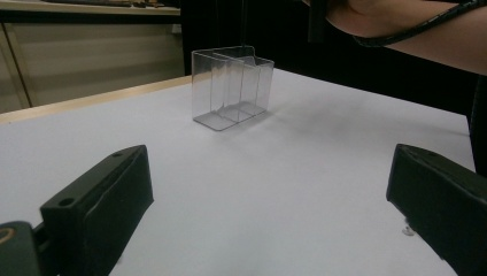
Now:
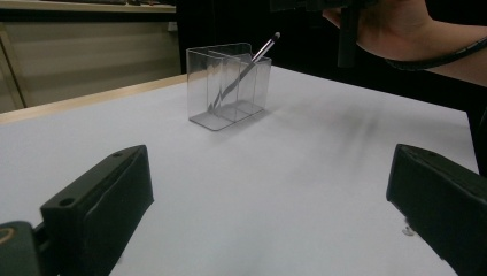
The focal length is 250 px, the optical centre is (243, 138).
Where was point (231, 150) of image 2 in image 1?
[233, 149]
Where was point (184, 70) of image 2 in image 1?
[188, 72]
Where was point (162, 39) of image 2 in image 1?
[166, 41]
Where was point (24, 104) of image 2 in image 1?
[30, 103]
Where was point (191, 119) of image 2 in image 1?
[195, 119]
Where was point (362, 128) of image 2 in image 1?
[361, 129]
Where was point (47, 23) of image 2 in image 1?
[54, 25]
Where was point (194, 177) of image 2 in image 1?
[198, 174]
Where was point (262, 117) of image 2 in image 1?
[264, 119]
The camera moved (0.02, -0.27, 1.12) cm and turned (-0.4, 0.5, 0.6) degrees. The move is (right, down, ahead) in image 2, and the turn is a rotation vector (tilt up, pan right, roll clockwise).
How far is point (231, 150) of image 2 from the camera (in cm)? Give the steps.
Match in image 1: (233, 149)
Lens distortion: small
Without the rotation = (233, 149) rotated by (0.4, -0.5, -0.6) degrees = (231, 147)
Shift in y = 147 - 150 = -3 px, too small to triangulate
Depth ≈ 30.8 cm
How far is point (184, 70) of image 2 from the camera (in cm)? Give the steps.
Match in image 1: (188, 72)
Lens distortion: small
Without the rotation = (188, 72) rotated by (0.4, -0.5, -0.6) degrees = (185, 71)
Shift in x = 185 - 184 = 1 px, too small to triangulate
Depth ≈ 154.8 cm
